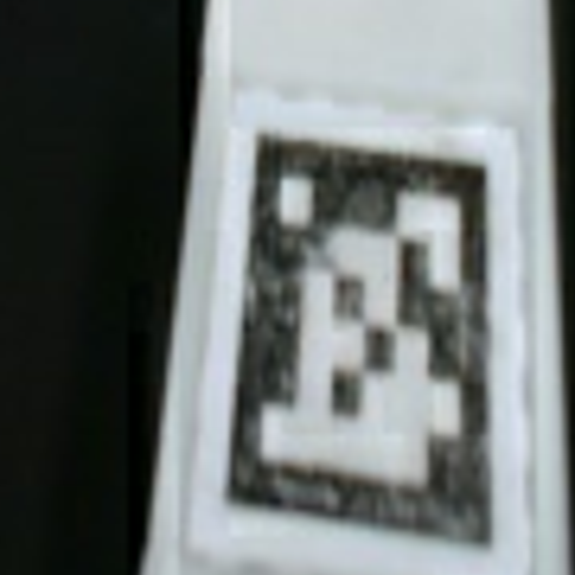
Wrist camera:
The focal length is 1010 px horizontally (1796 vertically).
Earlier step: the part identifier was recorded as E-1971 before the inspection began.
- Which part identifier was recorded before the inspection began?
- E-1971
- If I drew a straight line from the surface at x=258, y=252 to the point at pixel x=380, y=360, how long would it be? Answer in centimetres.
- ~1.1 cm
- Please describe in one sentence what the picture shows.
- The picture shows a blurred close-up of a black-and-white square-patterned marker on a white label, attached to a pale, strip-like object against a dark background.
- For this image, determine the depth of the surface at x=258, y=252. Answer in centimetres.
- ~8.2 cm
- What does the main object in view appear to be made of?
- It appears to be smooth plastic, although the material cannot be confirmed.
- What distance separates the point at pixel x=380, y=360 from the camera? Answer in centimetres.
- ~7.9 cm
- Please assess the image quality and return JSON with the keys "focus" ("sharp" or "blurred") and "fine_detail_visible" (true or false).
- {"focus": "blurred", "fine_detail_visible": false}
